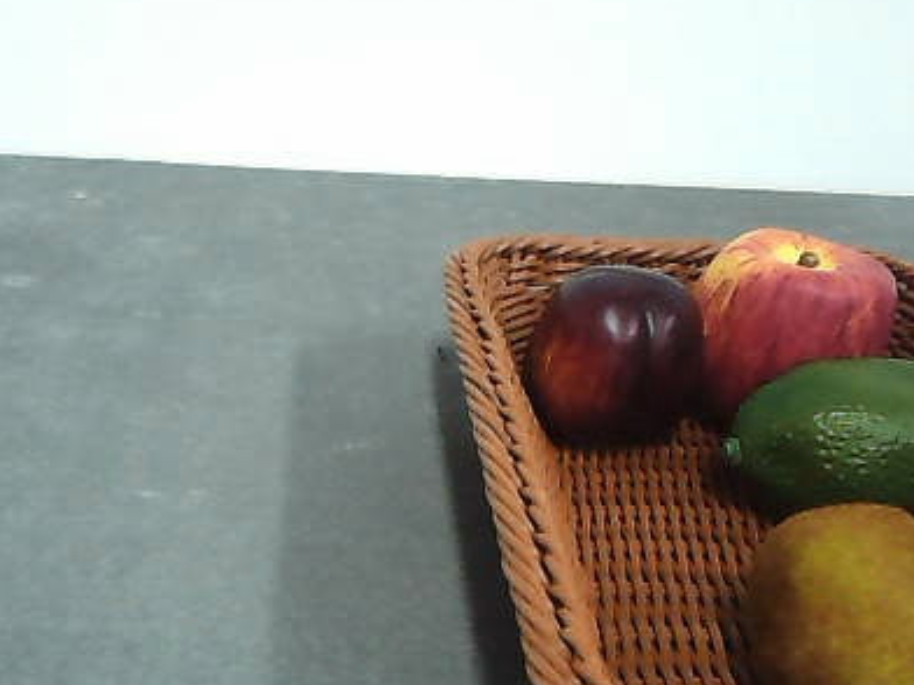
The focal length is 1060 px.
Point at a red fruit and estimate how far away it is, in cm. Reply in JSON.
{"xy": [616, 341], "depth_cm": 36.5}
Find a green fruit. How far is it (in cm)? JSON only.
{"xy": [845, 429], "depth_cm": 32.8}
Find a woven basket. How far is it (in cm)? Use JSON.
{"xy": [626, 544], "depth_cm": 34.4}
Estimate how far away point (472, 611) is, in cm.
32.7
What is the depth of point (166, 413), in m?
0.423
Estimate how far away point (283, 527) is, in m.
0.360
